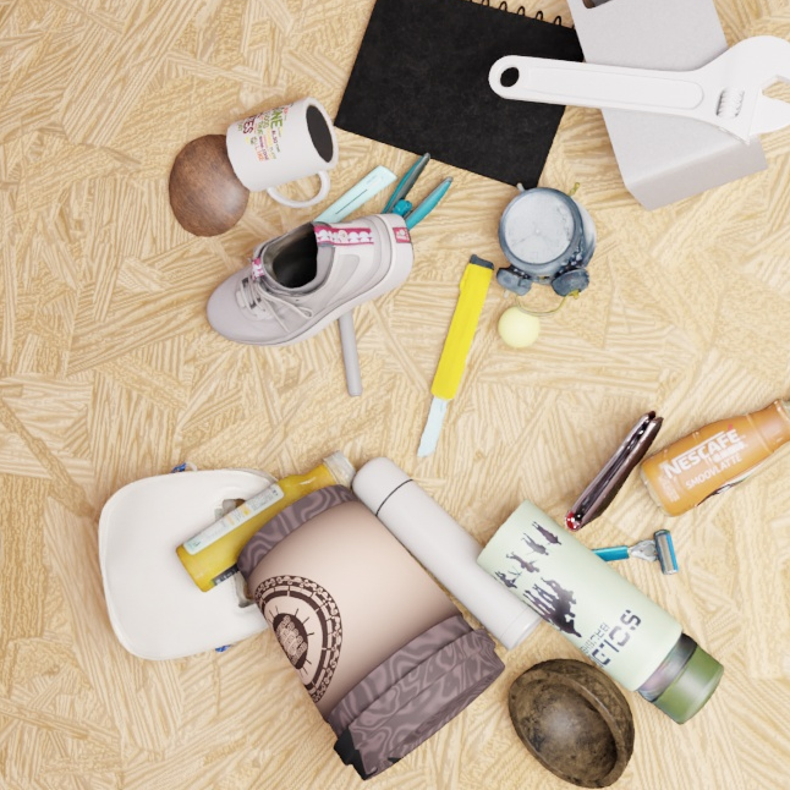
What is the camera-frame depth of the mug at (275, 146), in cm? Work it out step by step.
Edges: (226, 153), (339, 153)
Real size across the line of sight ≈ 11.6 cm
Apparent size = 339 - 226 = 113 px
Focal length ≈ 1120 px
Depth = focal length * real size / apparent size = 1120 * 11.6 / 113 = 115.0 cm
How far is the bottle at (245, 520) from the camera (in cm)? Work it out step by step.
Edges: (187, 572), (348, 460)
Real size across the line of sight ≈ 19.4 cm
Apparent size = sqrt((348 - 187)^2 + (572 - 460)^2) = 196 px
Depth = focal length * real size / apparent size = 1120 * 19.4 / 196 = 110.9 cm
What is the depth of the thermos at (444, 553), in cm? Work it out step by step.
Edges: (364, 465), (529, 636)
Real size across the line of sight ≈ 22.7 cm
Apparent size = sqrt((529 - 364)^2 + (636 - 465)^2) = 238 px
Depth = focal length * real size / apparent size = 1120 * 22.7 / 238 = 106.8 cm
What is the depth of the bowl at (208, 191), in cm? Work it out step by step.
Edges: (208, 134), (208, 237)
Real size across the line of sight ≈ 11.1 cm
Apparent size = 237 - 134 = 103 px
Depth = focal length * real size / apparent size = 1120 * 11.1 / 103 = 120.7 cm
